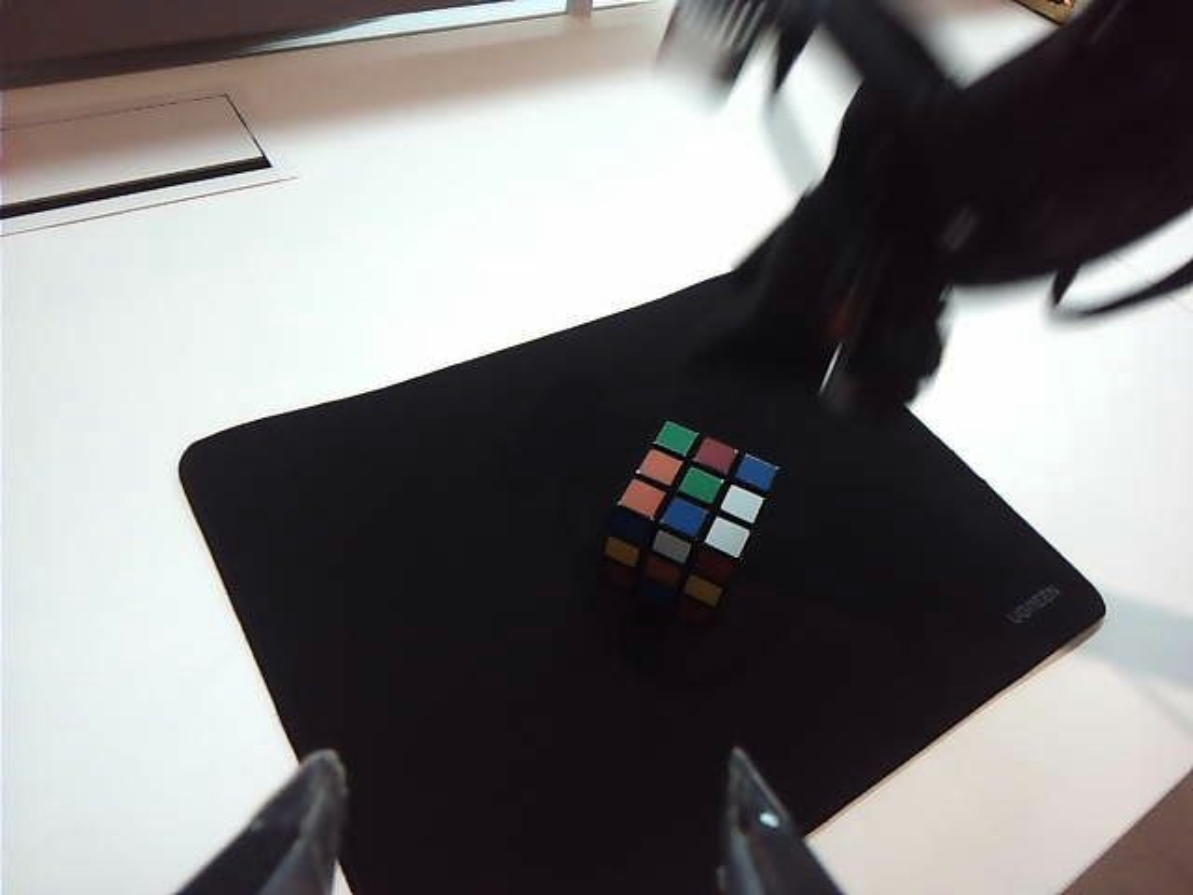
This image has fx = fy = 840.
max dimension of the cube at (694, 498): 8.2cm
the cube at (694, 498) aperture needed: 5.5cm
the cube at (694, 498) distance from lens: 35.6cm
